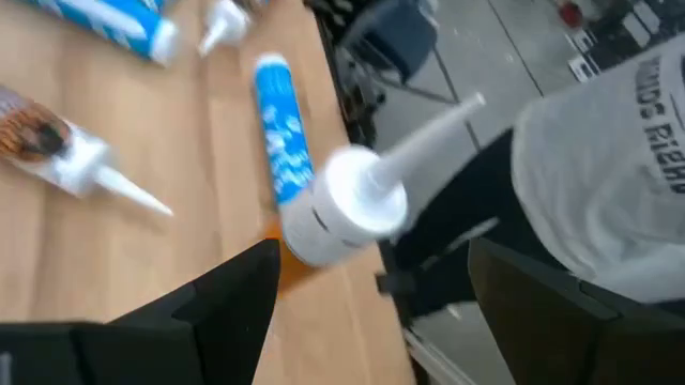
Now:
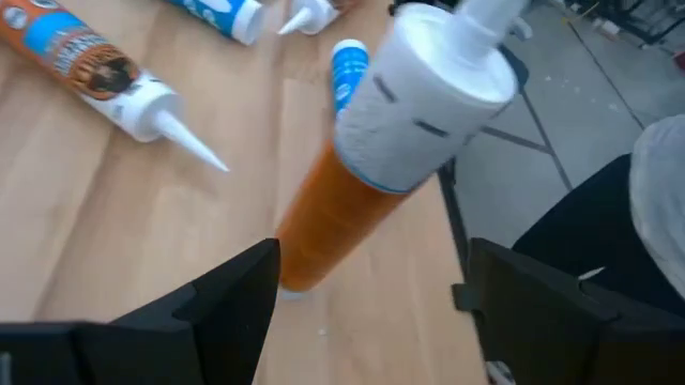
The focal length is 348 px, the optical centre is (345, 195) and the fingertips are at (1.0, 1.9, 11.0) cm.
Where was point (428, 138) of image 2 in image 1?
[350, 249]
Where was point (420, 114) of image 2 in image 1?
[344, 240]
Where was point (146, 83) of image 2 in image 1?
[81, 145]
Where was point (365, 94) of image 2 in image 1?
[305, 215]
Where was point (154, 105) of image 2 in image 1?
[92, 163]
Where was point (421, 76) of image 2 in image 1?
[344, 222]
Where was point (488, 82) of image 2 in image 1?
[386, 216]
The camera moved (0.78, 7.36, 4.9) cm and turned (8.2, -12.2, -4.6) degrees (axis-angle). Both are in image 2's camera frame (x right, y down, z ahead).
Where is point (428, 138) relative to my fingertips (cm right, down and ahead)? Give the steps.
Match in image 1: (350, 249)
Lens distortion: small
Without the rotation = (350, 249) rotated by (-8.2, 12.2, 4.6) degrees = (420, 307)
Shift in y = 307 − 138 = 169 px
Pixels from centre = 307 − 195 = 112 px
Depth = (focal length × move down − pixels from centre × move ahead) ÷ shift = (348 × 7.36 − 112 × 4.9) ÷ 169 = (2561.28 − 548.8) ÷ 169 = 2012.48 ÷ 169 = 11.9 cm
Right of the camera = (x − centre x) × depth ÷ focal length = (428 − 345) × 11.9 ÷ 348 = 2.8 cm
Down from the camera = (y − centre y) × depth ÷ focal length = (138 − 195) × 11.9 ÷ 348 = -1.9 cm
Offset = (right, down, depth) − fingertips = (2.8, -1.9, 11.9) − (1.0, 1.9, 11.0) = (1.8, -3.8, 0.9) cm
Between the fingers? no
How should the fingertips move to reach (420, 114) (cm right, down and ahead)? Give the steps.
Match in image 1: (344, 240)
Lens distortion: small
Without the rotation = (344, 240) rotated by (-8.2, 12.2, 4.6) degrees = (414, 296)
Shift in y = 296 − 114 = 182 px
Pixels from centre = 296 − 195 = 101 px
Depth = (focal length × move down − pixels from centre × move ahead) ÷ shift = (348 × 7.36 − 101 × 4.9) ÷ 182 = (2561.28 − 494.9) ÷ 182 = 2066.38 ÷ 182 = 11.4 cm
Right of the camera = (x − centre x) × depth ÷ focal length = (420 − 345) × 11.4 ÷ 348 = 2.5 cm
Down from the camera = (y − centre y) × depth ÷ focal length = (114 − 195) × 11.4 ÷ 348 = -2.7 cm
Offset = (right, down, depth) − fingertips = (2.5, -2.7, 11.4) − (1.0, 1.9, 11.0) = (1.5, -4.6, 0.4) cm
Between the fingers? no
